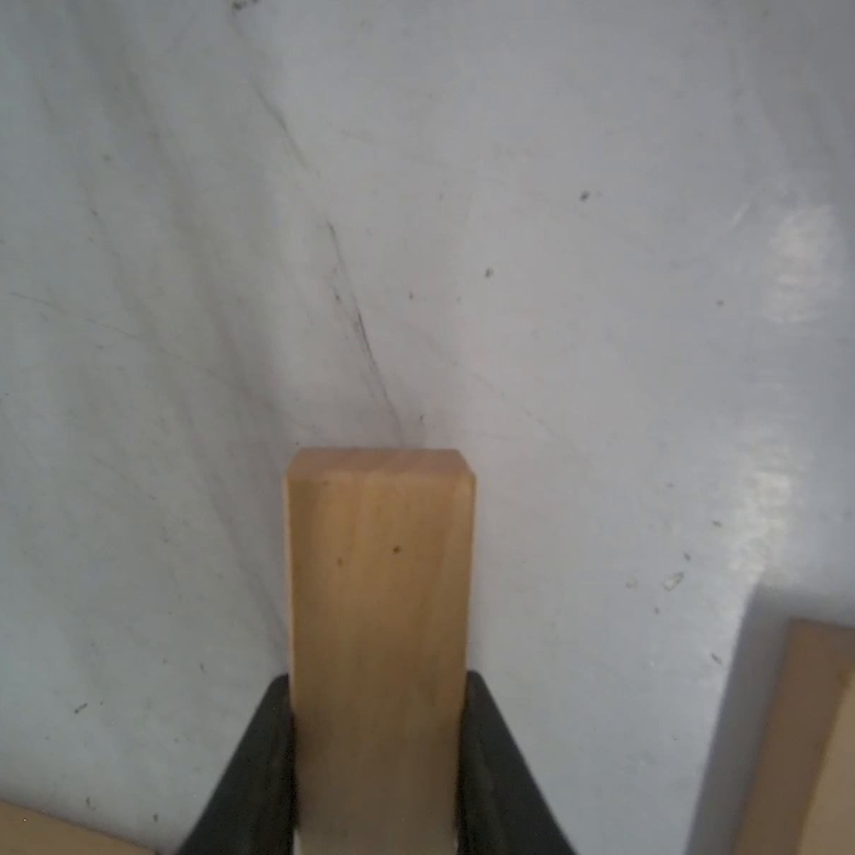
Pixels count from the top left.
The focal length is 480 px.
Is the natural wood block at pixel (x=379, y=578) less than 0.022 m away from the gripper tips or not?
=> no
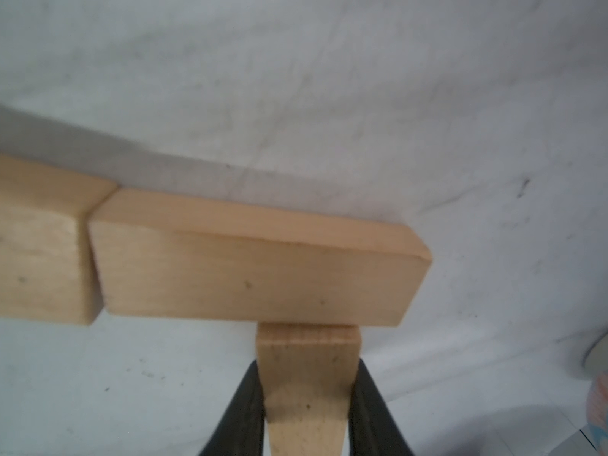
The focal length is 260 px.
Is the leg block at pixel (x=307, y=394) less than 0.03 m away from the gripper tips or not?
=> yes
